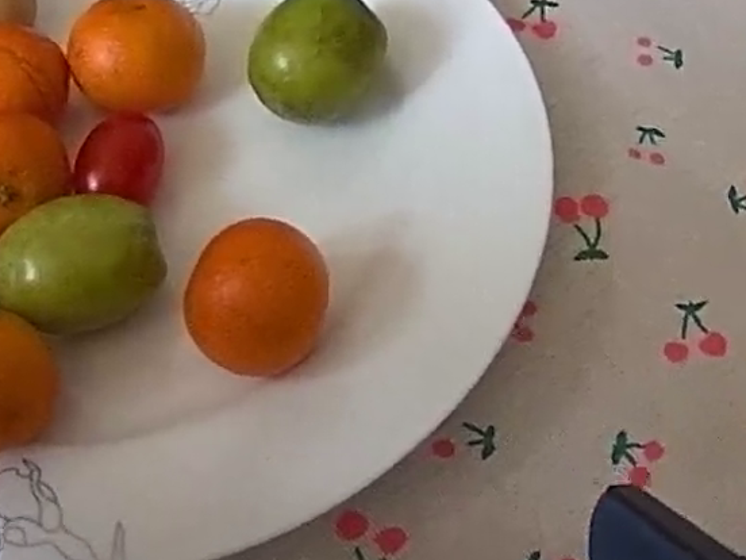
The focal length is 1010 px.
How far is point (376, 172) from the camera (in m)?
0.23
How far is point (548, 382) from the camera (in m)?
0.20
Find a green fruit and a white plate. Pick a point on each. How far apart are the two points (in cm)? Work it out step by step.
Green fruit: at (77, 261), depth ~ 19.3 cm
White plate: at (168, 463), depth ~ 18.7 cm
Gap in the image plane ~ 4.2 cm
Depth gap = 19.3 - 18.7 = 0.6 cm
Total distance = sqrt(gap in the image plane**2 + depth gap**2) = sqrt(4.2**2 + 0.6**2) = 4.2 cm
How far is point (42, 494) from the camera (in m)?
0.18
